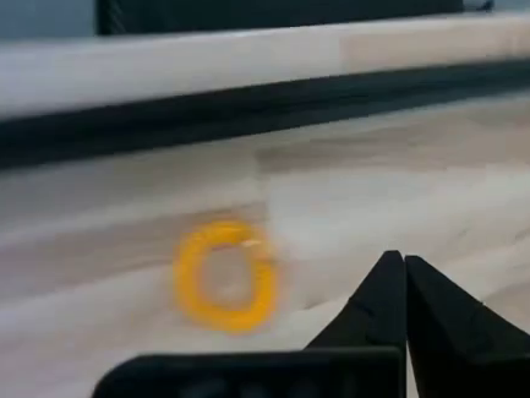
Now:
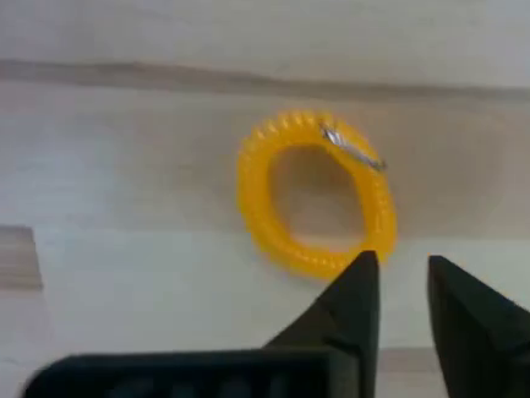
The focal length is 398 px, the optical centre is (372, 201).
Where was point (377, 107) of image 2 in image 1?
hidden
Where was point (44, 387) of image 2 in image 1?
on the gripper
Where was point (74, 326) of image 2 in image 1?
out of view
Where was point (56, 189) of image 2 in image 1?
out of view
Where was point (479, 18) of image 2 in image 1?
hidden
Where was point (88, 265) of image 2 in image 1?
out of view
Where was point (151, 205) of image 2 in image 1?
out of view
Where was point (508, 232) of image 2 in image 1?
hidden
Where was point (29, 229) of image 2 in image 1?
out of view
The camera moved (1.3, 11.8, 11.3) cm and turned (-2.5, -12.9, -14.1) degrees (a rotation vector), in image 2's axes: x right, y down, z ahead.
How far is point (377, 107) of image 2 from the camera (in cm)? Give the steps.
Same point in image 1: hidden, so can't triangulate
Estimated depth: about 15.7 cm
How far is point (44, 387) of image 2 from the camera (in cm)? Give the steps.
Same point in image 1: it moves with the camera, so can't triangulate
Estimated depth: about 3.5 cm
